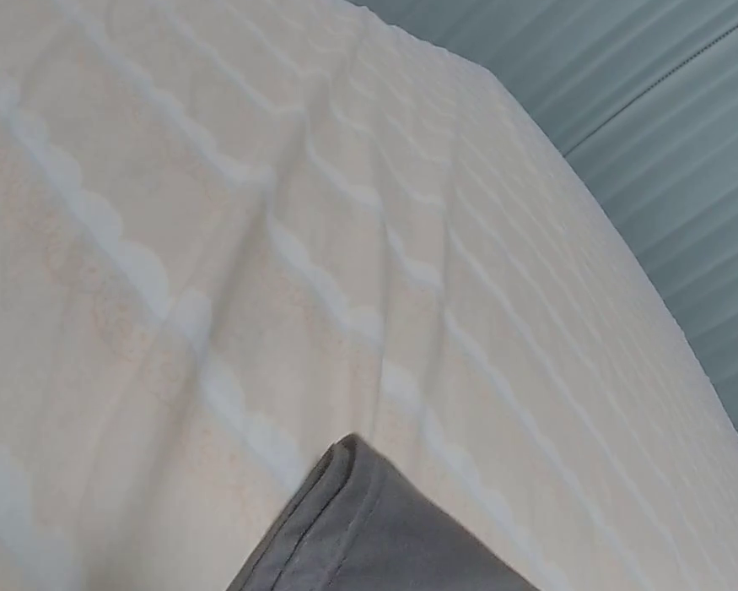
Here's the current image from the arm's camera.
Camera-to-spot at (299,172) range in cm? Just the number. 24.1
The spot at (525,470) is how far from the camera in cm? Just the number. 21.8
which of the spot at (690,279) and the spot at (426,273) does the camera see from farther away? spot at (690,279)
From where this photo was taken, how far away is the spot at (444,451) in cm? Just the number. 18.7
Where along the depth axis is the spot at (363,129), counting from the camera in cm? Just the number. 33.0
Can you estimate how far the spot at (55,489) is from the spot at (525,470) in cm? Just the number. 21.7
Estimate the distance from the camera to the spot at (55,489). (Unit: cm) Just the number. 9.0
